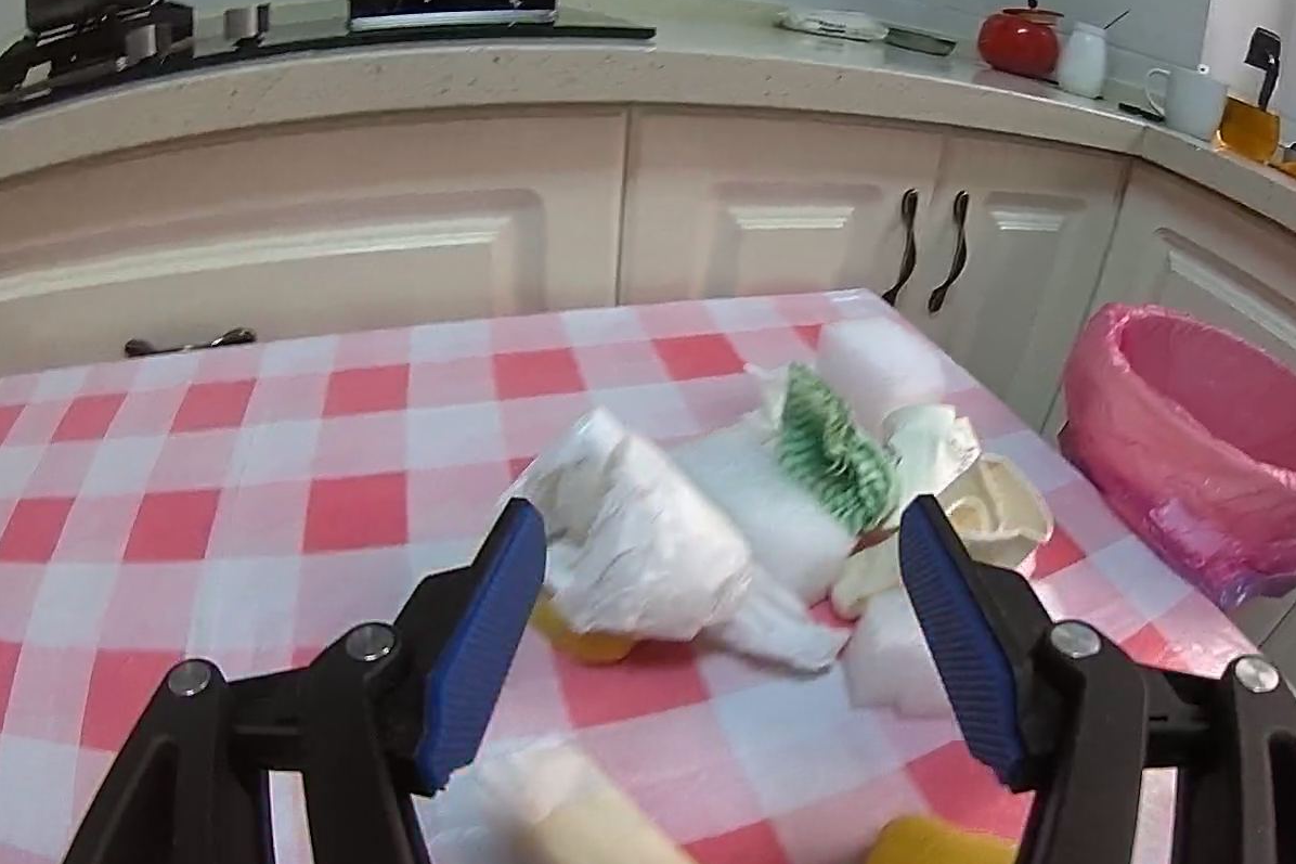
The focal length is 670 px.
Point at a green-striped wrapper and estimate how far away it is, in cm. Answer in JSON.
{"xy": [830, 450], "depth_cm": 27.2}
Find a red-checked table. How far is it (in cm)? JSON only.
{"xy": [185, 499], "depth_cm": 27.3}
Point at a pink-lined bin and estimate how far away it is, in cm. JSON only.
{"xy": [1215, 455], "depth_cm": 30.0}
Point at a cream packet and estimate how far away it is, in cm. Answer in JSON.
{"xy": [608, 856], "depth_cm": 15.7}
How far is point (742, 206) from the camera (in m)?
0.54
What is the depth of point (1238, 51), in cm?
74.1
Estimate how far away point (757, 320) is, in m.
0.53
